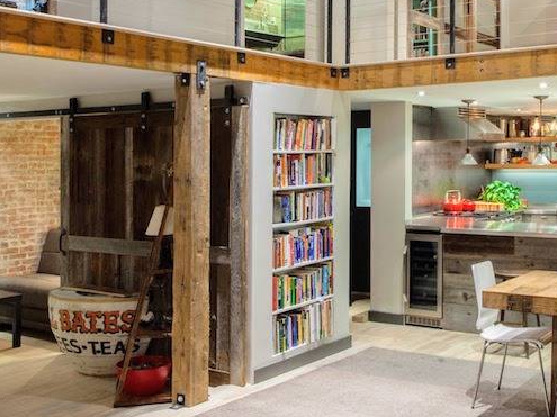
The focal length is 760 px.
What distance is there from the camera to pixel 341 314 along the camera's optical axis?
651cm

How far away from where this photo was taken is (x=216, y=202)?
5.56 m

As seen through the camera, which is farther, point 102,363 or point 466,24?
point 466,24

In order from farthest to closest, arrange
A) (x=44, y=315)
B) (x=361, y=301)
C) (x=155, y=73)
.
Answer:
(x=361, y=301), (x=44, y=315), (x=155, y=73)

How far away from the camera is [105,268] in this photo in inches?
253

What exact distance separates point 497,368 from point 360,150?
3.27 m

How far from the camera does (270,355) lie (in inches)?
225

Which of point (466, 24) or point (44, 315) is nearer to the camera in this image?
point (44, 315)

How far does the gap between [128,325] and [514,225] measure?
12.0 ft

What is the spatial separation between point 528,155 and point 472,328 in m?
3.17

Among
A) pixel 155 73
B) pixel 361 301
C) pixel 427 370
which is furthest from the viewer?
pixel 361 301

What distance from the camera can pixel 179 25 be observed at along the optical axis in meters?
6.44

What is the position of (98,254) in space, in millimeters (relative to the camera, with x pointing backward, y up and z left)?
(-6477, -364, 1489)

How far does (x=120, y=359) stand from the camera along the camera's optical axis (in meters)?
5.82

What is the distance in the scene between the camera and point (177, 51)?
15.7ft

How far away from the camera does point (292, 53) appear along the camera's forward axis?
817cm

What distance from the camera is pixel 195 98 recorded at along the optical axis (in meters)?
4.94

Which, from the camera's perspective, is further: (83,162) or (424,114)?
(424,114)

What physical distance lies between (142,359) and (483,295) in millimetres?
2475

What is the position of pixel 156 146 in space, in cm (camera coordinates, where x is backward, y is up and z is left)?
(-602, 50, 95)

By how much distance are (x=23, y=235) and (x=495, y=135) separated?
17.7 feet

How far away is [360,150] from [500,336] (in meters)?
3.84

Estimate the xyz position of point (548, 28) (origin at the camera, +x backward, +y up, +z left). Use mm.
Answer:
(-9655, 2370, -3566)
